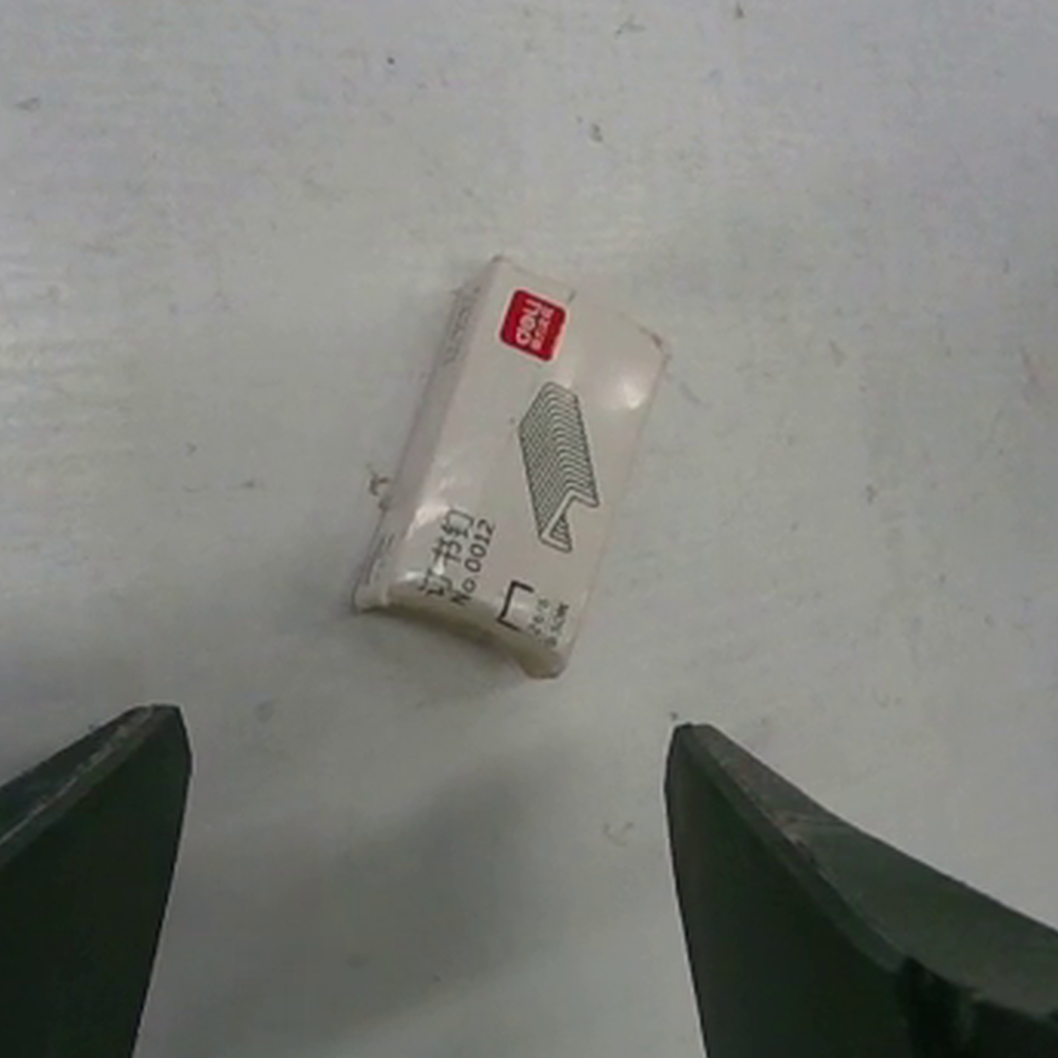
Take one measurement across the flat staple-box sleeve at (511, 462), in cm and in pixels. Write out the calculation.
Actual size ≈ 5.2 cm
Endpoints: (452, 627), (575, 288)
Size in the image = sqrt((575 - 452)^2 + (627 - 288)^2) = 361 px
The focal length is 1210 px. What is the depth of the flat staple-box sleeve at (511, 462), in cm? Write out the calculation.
Depth = focal length * actual size / size in the image = 1210 * 5.2 / 361 = 17.4 cm
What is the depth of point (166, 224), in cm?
16.4
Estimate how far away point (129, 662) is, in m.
0.163
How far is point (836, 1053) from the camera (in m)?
0.081
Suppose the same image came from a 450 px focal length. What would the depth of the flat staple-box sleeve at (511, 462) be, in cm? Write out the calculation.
Depth = focal length * actual size / size in the image = 450 * 5.2 / 361 = 6.5 cm
